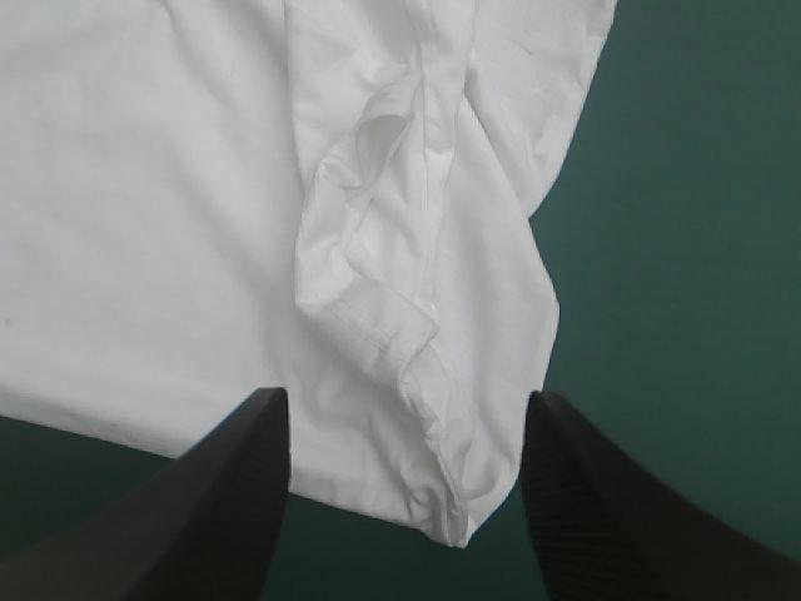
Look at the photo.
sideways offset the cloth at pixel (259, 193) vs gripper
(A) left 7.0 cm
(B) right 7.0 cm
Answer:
(A)
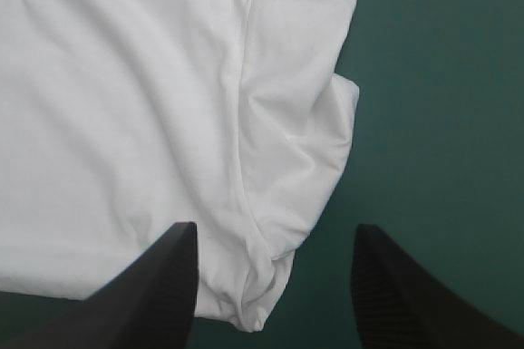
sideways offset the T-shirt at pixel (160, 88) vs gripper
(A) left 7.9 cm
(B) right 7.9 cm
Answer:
(A)
